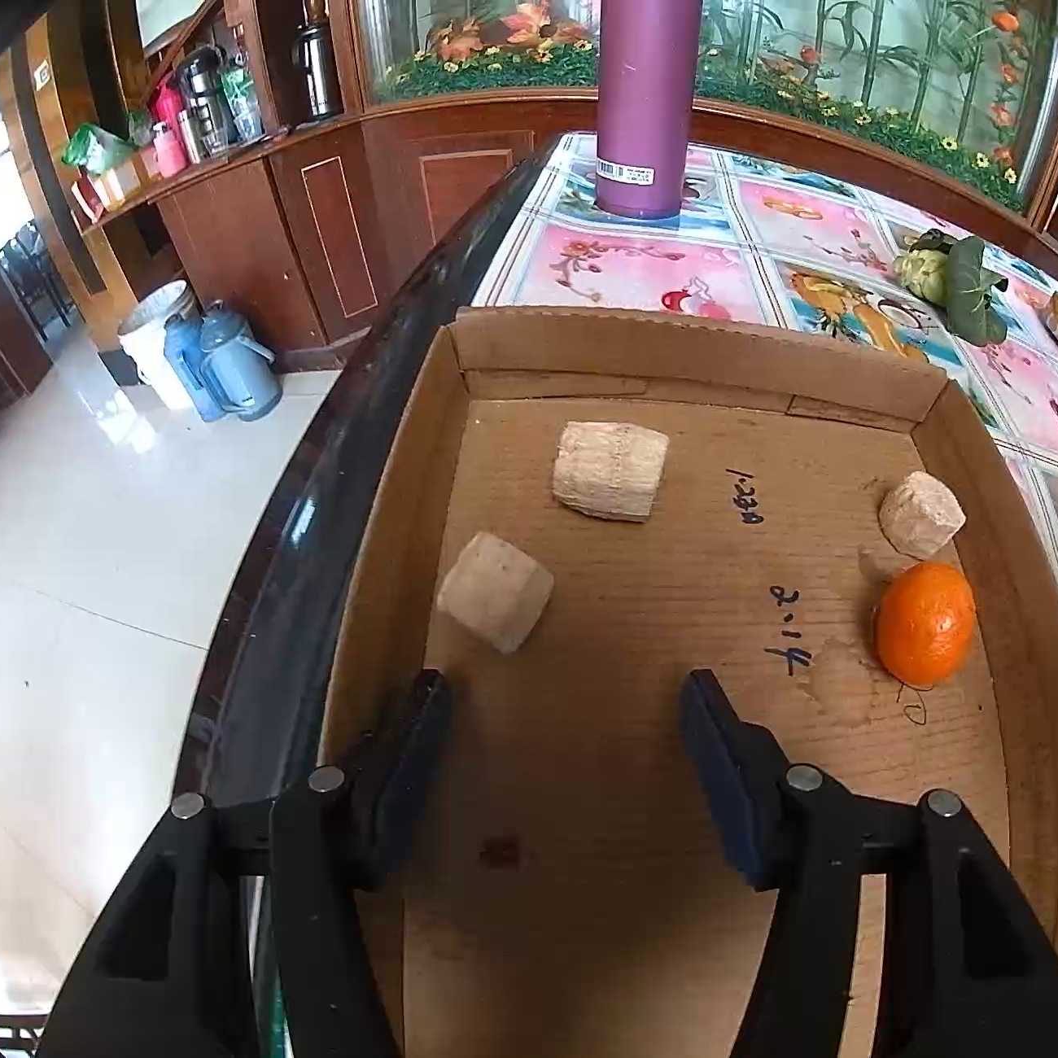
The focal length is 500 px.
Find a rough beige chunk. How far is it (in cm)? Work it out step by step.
Pixel: (493, 589)
Edge pixels: (455, 563), (537, 619)
Apparent span = √((537 − 455)² + (619 − 563)²) = 99 px
Physical span ≈ 2.6 cm
Distance = focal length × physical span / apparent span = 500 × 2.6 / 99 = 13.1 cm
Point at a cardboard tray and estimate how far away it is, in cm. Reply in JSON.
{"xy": [566, 909], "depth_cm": 9.9}
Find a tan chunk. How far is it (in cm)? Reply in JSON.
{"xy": [923, 516], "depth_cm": 13.5}
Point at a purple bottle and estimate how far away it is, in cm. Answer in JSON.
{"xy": [656, 152], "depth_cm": 24.7}
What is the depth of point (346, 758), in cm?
8.4
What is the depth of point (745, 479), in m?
0.163
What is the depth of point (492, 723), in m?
0.123
